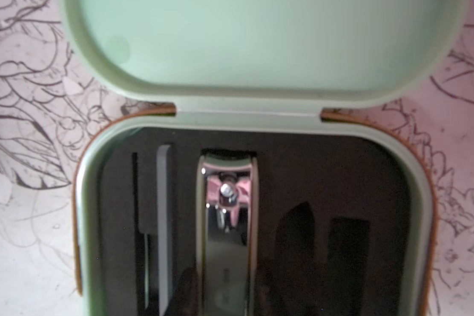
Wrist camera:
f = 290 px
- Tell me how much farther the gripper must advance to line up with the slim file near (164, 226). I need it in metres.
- 0.008 m more.
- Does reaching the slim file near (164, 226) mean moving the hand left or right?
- Hmm, left.
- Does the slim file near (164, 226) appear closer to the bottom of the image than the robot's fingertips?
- No.
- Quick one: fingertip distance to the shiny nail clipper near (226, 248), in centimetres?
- Roughly 1.4 cm.
